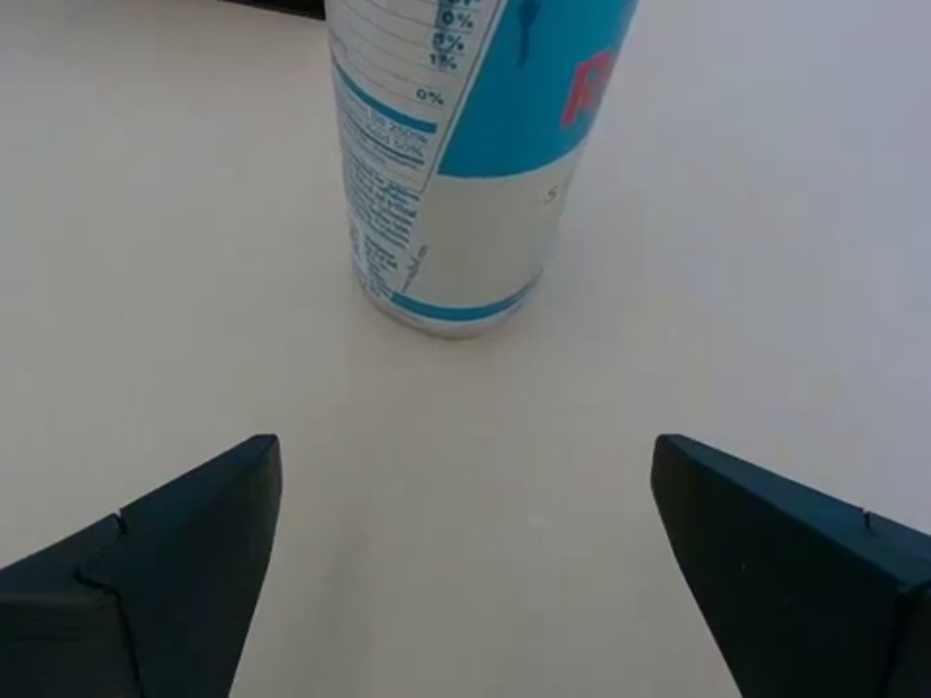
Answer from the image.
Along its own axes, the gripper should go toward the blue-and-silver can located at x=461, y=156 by 0 cm left and 5 cm up.
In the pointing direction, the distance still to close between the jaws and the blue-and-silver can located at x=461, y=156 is 2 cm.
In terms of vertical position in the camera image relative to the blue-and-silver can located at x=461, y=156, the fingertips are further down.
